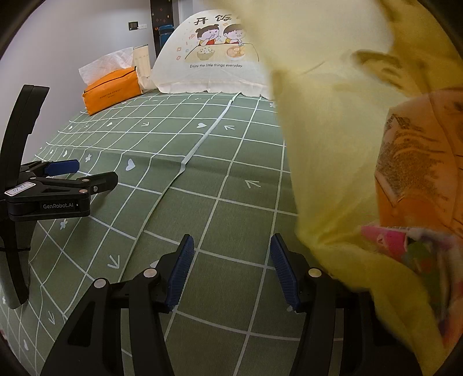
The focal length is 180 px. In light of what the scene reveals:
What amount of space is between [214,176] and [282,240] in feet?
0.300

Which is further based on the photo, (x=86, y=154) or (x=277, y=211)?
(x=86, y=154)

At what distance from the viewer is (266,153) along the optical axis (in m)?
0.190

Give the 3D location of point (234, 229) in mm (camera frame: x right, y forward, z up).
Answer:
(3, 135, -27)

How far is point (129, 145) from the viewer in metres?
0.209

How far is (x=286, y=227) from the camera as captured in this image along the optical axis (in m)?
0.135

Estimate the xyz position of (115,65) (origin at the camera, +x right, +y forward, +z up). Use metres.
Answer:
(-0.287, 0.283, 0.318)

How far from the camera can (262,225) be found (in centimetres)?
13.7

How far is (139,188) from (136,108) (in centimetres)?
24.0

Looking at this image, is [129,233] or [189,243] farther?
[129,233]

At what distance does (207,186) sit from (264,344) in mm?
137

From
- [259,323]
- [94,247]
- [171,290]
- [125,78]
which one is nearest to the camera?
[171,290]

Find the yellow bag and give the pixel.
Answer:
(341, 130)

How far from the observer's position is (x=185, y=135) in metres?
0.213

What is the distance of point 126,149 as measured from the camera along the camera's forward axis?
201 millimetres

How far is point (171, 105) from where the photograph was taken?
0.281 meters

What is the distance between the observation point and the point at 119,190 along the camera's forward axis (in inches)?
6.32

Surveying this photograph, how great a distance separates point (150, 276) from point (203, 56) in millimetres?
416
